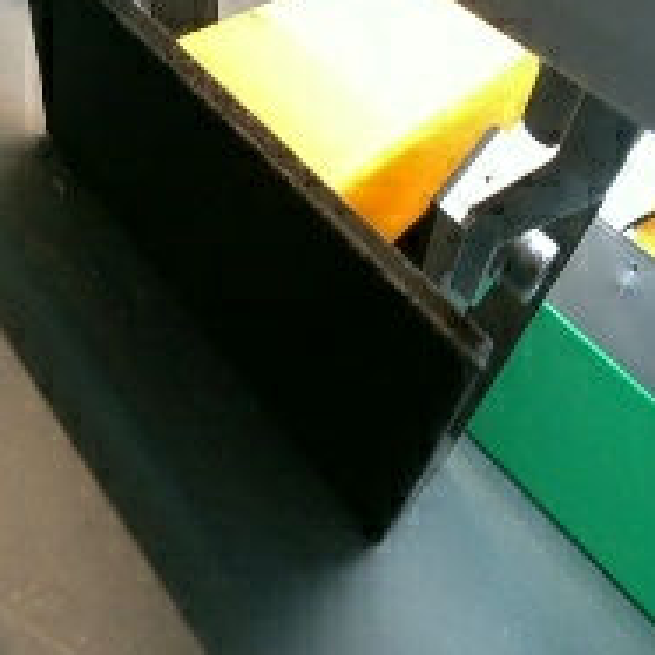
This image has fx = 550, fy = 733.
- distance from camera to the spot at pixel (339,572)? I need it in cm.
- 9.2 cm
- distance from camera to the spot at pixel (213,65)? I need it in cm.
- 11.8 cm
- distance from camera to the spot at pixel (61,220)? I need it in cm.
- 11.3 cm
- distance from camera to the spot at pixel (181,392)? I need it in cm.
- 9.7 cm
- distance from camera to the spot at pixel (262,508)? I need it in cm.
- 9.0 cm
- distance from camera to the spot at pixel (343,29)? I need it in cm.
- 13.6 cm
